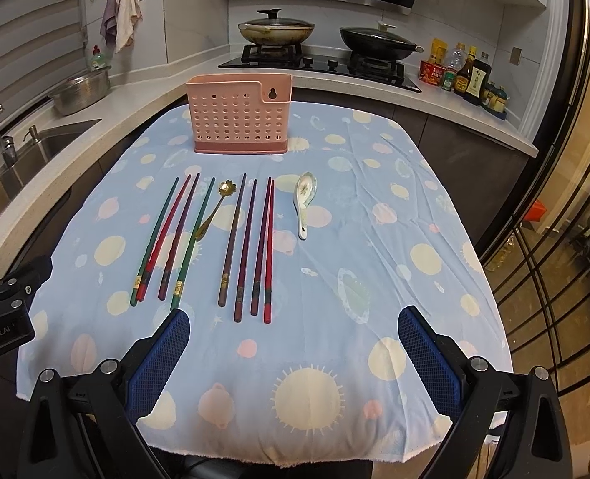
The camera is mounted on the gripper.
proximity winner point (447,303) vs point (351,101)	Point (447,303).
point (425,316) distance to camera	268 millimeters.
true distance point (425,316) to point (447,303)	44 millimeters.
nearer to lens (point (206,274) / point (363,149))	Point (206,274).
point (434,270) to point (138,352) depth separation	242 millimeters.
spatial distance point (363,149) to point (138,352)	533 millimeters.
